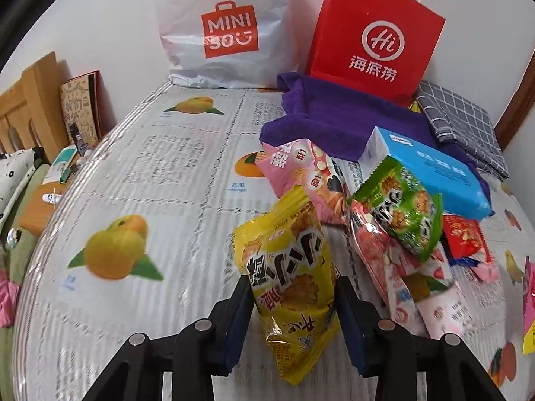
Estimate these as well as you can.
The image puts the white plastic bag at (x=234, y=53) at a depth of 286mm.
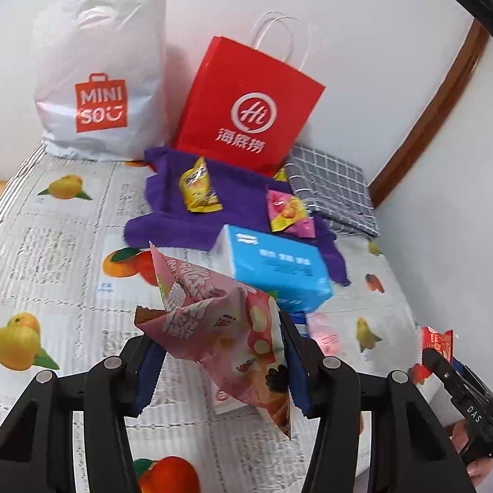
The image puts the pink snack bag at (x=220, y=322) at a depth of 88mm.
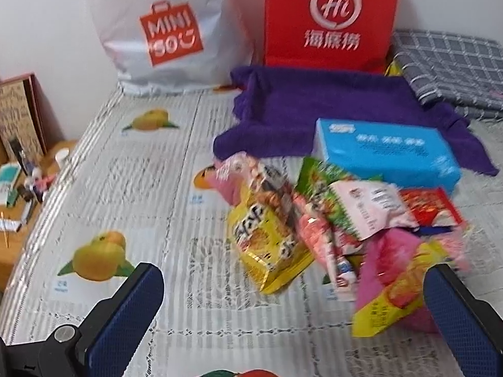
The image puts the yellow packet at (x=272, y=254) at a depth of 246mm.
